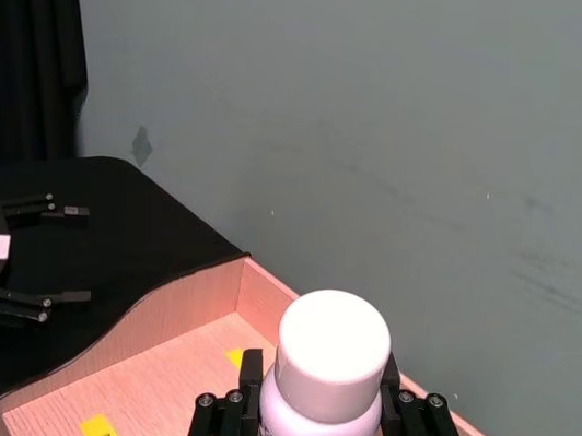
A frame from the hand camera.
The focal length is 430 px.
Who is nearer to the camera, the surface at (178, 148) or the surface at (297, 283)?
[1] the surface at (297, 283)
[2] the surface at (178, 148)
1

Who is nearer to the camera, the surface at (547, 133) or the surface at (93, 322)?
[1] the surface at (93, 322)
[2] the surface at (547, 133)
2

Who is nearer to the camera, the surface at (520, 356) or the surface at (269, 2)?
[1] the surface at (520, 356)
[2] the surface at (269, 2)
1

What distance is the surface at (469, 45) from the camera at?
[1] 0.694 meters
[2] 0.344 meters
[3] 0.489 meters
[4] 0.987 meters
2

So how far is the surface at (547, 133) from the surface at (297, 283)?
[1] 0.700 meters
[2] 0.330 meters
2

